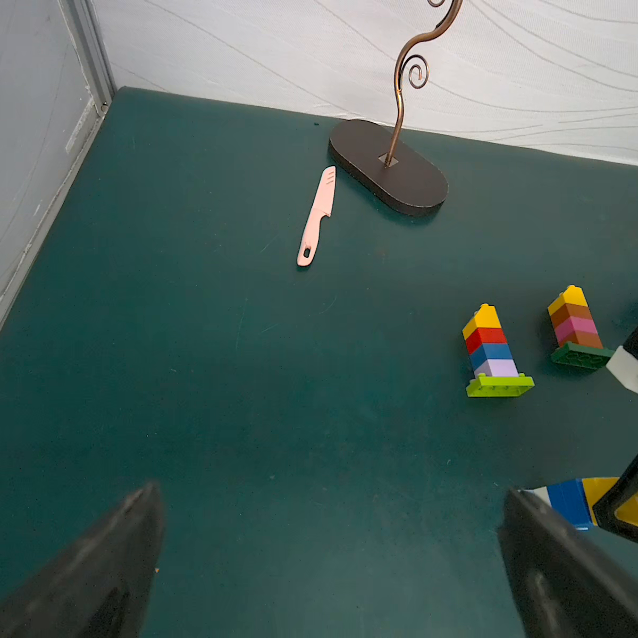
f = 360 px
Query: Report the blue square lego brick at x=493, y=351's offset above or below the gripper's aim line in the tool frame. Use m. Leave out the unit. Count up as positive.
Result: -0.129
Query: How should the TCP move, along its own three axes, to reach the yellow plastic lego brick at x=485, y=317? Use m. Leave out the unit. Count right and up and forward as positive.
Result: [0.180, -0.109, 0.308]
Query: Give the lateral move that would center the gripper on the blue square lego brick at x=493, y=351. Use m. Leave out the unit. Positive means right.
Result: 0.178
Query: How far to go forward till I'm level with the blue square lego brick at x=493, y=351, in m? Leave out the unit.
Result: 0.271
